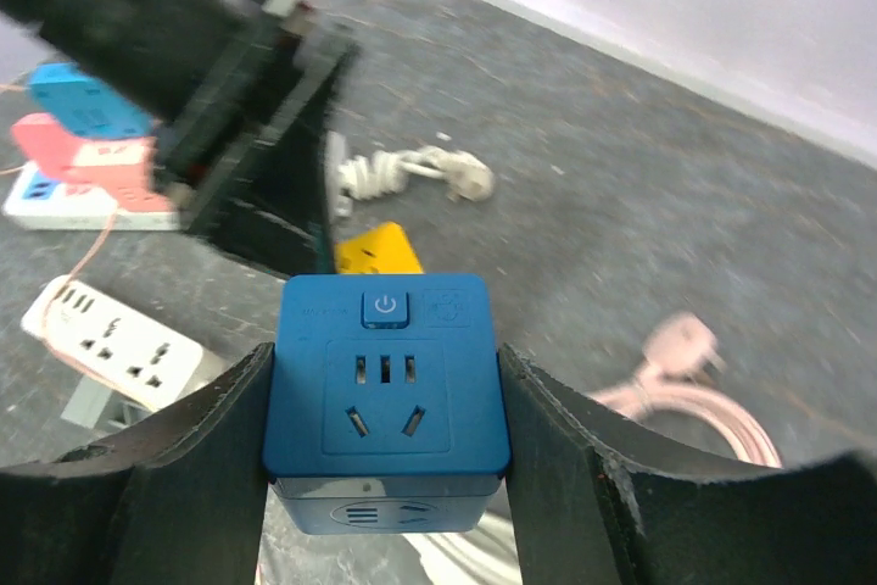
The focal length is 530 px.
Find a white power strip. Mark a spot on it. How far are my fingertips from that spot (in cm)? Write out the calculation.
Where the fingertips would meet: pixel (388, 353), depth: about 15.0 cm
White power strip: pixel (158, 366), depth: about 35.4 cm
Ahead = object depth - fingertip depth = 35.4 - 15.0 = 20.4 cm
Right of the fingertips: about -15.7 cm
Down from the fingertips: about 3.2 cm
Total distance = sqrt(ahead^2 + right^2 + down^2) = sqrt(20.4^2 + (-15.7)^2 + 3.2^2) = 25.9 cm
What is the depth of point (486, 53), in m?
0.47
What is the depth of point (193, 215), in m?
0.20
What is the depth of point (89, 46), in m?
0.19
